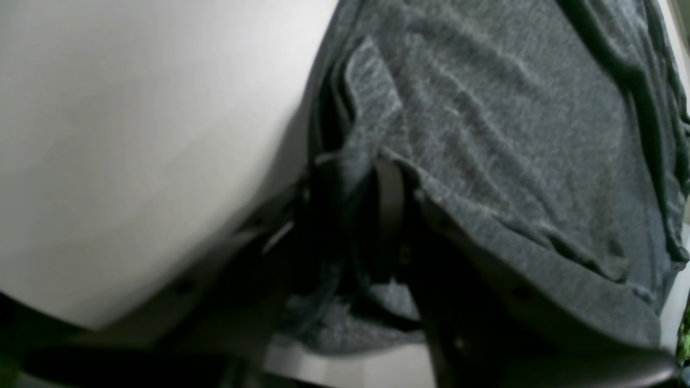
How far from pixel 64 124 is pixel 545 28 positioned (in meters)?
0.279

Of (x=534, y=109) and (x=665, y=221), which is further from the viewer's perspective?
(x=665, y=221)

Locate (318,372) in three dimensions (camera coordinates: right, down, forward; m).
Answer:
(-0.014, 0.075, 0.124)

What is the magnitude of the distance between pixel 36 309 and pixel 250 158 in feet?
0.243

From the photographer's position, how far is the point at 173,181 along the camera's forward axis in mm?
94

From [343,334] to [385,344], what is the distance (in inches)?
0.99

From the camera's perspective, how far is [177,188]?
0.095 meters

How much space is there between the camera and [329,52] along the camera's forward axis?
4.40 inches

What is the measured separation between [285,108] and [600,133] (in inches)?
11.03

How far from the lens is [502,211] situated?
0.175 m

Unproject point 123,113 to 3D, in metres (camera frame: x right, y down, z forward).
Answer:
(-0.067, -0.025, 0.085)

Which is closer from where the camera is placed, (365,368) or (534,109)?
(365,368)

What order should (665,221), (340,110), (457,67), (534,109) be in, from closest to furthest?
(340,110) < (457,67) < (534,109) < (665,221)

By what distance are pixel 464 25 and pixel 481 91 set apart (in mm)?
37

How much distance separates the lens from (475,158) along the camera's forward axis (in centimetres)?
16.1

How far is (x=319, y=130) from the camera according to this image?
110mm

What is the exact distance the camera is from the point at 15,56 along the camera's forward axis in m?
0.072

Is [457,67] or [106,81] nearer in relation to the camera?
[106,81]

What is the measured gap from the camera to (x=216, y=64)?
0.096m

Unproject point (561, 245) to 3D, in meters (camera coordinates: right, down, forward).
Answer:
(0.155, 0.035, 0.213)

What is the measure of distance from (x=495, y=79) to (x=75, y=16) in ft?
0.626

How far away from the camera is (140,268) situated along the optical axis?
0.303 feet

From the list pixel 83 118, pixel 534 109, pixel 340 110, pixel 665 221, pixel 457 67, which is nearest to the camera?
pixel 83 118
